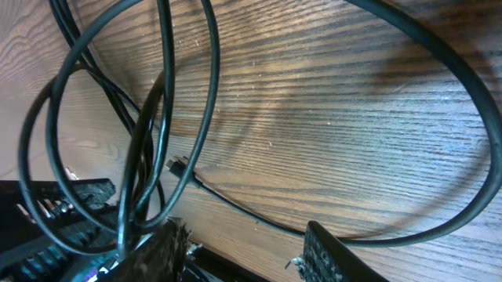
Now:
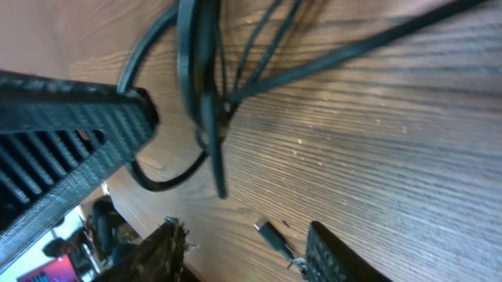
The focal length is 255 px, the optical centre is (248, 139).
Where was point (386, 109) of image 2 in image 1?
[180, 28]
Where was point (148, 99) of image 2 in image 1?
moved
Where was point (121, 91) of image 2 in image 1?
moved
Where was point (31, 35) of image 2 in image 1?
out of view
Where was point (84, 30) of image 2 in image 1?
out of view
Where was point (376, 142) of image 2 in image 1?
[192, 62]
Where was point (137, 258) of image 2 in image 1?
on the gripper
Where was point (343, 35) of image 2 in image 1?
out of view
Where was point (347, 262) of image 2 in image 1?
on the gripper
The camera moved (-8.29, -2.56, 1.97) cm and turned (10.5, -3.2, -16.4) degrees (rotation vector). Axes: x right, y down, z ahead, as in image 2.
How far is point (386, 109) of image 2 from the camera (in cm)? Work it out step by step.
Same point in image 1: (180, 28)
Lens distortion: small
Corrected for the turn = (180, 28) rotated by (-10.5, 3.2, 16.4) degrees = (224, 69)
Shift in x = 224 - 386 = -162 px
Pixels from centre = 224 - 248 = -24 px
Depth = (focal length · move right - pixels from centre · move ahead) / shift = (255 · (-8.29) - (-24) · 1.97) / (-162) = (-2113.95 - (-47.28)) / (-162) = -2066.67 / (-162) = 12.8 cm
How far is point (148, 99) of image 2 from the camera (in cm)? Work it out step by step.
Same point in image 1: it moved, so can't triangulate
Depth by eye ≈ 9.2 cm
